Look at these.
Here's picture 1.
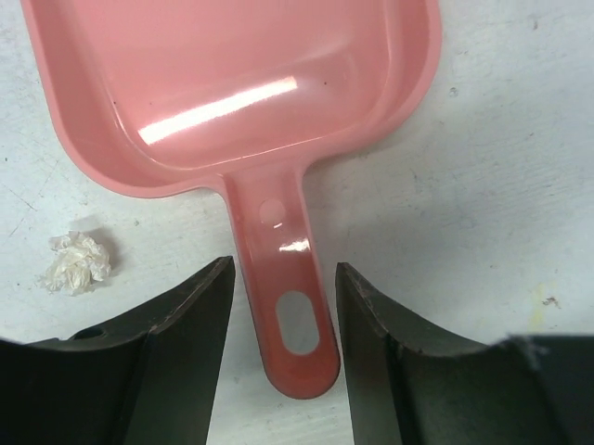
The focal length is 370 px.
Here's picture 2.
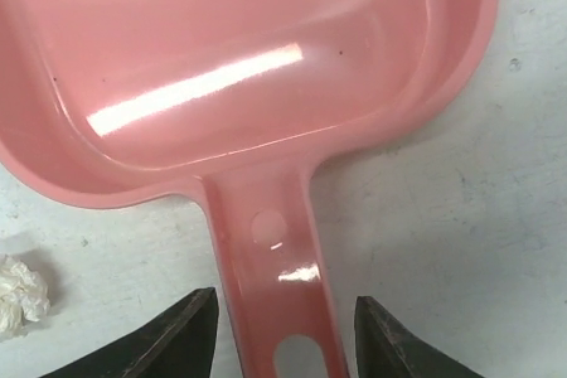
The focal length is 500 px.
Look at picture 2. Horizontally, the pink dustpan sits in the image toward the left.
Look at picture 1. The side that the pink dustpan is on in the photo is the left.
